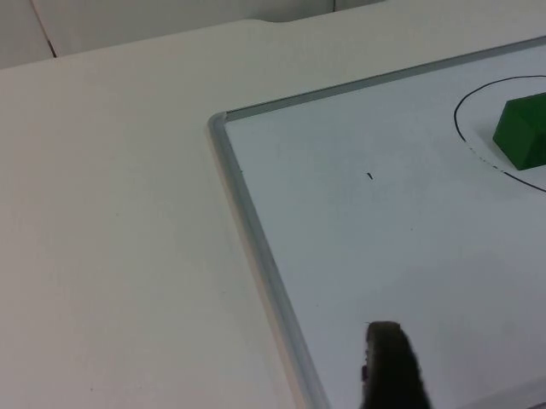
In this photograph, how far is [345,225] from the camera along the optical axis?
481 millimetres

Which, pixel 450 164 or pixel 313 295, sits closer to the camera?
pixel 313 295

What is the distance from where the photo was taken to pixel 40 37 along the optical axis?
69.1 centimetres

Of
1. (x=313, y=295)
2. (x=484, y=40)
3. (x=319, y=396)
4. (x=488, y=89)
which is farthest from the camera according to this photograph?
(x=484, y=40)

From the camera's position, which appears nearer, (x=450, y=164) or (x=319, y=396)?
(x=319, y=396)

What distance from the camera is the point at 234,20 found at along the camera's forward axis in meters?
0.75

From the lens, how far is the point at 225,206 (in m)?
0.51

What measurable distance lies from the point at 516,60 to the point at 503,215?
25.6 cm

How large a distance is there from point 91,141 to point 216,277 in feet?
0.79

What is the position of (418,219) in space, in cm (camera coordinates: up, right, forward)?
(-0.5, 13.0, 48.1)

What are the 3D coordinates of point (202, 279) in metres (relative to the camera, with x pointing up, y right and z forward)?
(-0.057, -0.064, 0.452)

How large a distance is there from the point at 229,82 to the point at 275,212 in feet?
0.73

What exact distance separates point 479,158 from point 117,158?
375mm

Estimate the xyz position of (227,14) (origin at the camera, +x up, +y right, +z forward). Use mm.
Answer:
(282, -69, 745)

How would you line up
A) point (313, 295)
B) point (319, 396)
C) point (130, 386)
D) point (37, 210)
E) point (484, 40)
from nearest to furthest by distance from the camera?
point (319, 396), point (130, 386), point (313, 295), point (37, 210), point (484, 40)

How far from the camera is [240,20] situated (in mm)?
738

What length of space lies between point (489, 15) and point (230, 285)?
1.752 feet

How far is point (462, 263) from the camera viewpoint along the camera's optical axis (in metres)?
0.45

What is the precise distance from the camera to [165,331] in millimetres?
420

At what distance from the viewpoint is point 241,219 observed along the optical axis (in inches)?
19.44

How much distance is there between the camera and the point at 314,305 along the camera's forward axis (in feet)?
1.40

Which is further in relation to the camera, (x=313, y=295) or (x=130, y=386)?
(x=313, y=295)

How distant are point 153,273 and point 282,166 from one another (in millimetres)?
171
